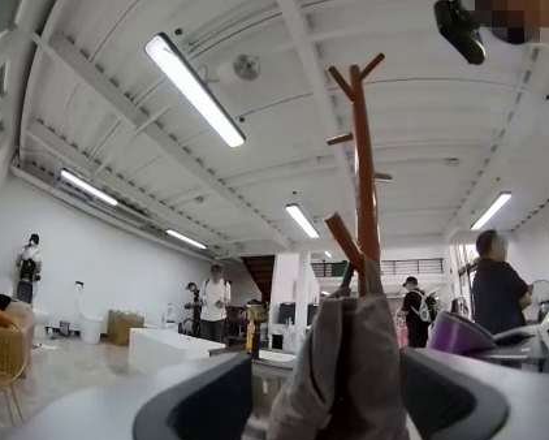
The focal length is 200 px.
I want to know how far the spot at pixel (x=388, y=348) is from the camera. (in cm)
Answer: 13
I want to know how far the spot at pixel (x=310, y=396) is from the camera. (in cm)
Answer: 12
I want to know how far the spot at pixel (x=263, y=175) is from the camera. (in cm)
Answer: 281
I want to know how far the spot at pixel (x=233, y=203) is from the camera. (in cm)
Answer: 334
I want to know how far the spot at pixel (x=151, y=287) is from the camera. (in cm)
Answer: 448
